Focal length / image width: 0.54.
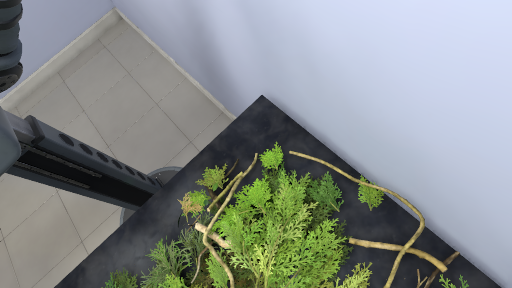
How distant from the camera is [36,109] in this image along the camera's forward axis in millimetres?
2087

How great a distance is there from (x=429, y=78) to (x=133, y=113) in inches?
72.83

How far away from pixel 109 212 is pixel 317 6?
5.393 feet

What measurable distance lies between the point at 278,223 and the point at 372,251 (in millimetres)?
185

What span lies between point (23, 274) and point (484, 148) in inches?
83.08

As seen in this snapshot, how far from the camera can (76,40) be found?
7.068 feet

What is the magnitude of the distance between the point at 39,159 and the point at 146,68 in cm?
134.9

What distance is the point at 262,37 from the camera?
0.50 metres

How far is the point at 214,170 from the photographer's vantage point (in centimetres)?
66.5

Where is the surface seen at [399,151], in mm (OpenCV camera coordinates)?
(214, 11, 420)

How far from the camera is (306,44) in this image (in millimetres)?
400

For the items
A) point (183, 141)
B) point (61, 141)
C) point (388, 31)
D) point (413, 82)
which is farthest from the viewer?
point (183, 141)

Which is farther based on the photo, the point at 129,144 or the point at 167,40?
the point at 129,144

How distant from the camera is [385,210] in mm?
556

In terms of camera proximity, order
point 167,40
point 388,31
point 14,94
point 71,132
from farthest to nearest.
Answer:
point 14,94 > point 71,132 > point 167,40 > point 388,31

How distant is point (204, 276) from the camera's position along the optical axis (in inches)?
22.52

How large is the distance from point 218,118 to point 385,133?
1.32 metres

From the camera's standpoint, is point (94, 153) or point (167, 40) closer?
point (94, 153)

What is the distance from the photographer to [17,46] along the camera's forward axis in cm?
45.8

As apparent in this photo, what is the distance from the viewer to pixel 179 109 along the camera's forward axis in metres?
1.76

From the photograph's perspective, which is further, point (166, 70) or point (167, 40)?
point (166, 70)

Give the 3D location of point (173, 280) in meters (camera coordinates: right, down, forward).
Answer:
(-0.162, 0.268, 0.553)

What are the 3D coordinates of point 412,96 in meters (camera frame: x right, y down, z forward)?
(0.171, -0.052, 0.308)
